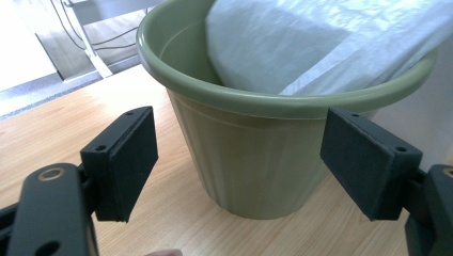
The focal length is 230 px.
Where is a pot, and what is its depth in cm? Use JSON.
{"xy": [251, 160], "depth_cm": 16.8}
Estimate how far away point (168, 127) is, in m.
0.38
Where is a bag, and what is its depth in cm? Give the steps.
Pixel: (298, 43)
Endpoints: (208, 48), (434, 48)
Size in pixels = 434 − 208 = 226 px
True size ≈ 18.5 cm
Distance from the camera = focal length × true size / size in pixels = 230 × 18.5 / 226 = 18.8 cm
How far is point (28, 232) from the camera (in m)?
0.05
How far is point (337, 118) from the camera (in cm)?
9.3
